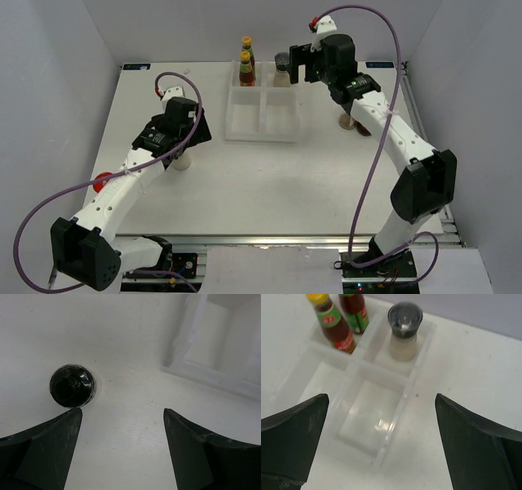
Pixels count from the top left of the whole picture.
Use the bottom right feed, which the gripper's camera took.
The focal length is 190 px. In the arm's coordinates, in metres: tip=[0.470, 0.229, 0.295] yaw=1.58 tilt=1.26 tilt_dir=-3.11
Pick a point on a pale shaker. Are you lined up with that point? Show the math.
Pale shaker: pixel (404, 331)
Spot straight below the gripper: (393, 427)
Error right in the picture ≈ 0.023 m
Error up in the picture ≈ 0.158 m
Picture right, in the arm's axes = (cos(yaw), sin(yaw)) = (cos(1.58), sin(1.58)) = (-0.009, 1.000)
Picture up, in the arm's axes = (-sin(yaw), cos(yaw)) = (-1.000, -0.009)
Move = error right × picture right + error up × picture up = 0.023 × (-0.009, 1.000) + 0.158 × (-1.000, -0.009) = (-0.158, 0.022) m
Target = tip + move = (0.470, 0.229) + (-0.158, 0.022) = (0.312, 0.251) m
Length of the move = √((-0.158)² + 0.022²) = 0.160 m
Lined up (within 0.02 m)? 0.160 ≥ 0.02, so no
